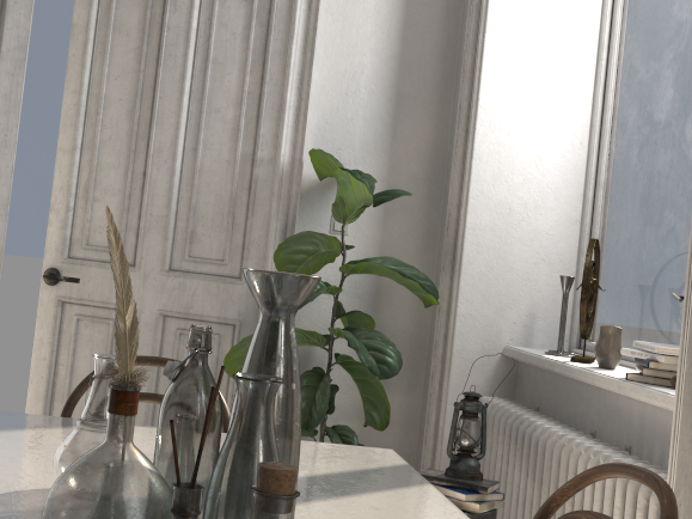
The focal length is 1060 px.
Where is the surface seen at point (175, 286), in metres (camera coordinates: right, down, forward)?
(-0.73, 0.12, 4.49)

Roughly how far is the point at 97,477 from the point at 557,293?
324cm

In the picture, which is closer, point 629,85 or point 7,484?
point 7,484

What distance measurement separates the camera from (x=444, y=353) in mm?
4233

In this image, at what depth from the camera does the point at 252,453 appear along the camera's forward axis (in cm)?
129

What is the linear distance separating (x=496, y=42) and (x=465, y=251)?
83 centimetres

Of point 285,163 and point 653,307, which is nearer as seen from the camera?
point 653,307

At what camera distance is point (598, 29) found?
4241mm

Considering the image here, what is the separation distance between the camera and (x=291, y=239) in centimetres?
422

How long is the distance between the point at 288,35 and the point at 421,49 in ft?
1.86

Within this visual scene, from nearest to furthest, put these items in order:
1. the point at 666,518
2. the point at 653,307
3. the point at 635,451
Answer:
the point at 666,518 < the point at 635,451 < the point at 653,307

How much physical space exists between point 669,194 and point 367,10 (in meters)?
1.52

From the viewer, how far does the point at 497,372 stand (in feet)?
13.8

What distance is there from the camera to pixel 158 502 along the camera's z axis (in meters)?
1.20

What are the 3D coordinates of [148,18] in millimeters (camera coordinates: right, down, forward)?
(-866, -1060, 4572)

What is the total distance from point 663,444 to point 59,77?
1711 inches

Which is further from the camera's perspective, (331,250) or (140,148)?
(140,148)

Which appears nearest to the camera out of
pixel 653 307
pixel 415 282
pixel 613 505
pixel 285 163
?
pixel 613 505

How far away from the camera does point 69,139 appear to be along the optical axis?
4.63 meters

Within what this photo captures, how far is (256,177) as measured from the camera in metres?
4.42

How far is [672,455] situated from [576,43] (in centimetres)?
225

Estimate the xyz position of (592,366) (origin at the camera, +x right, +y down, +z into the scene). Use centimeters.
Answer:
(80, 35, 356)

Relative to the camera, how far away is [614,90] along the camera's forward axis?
417 centimetres
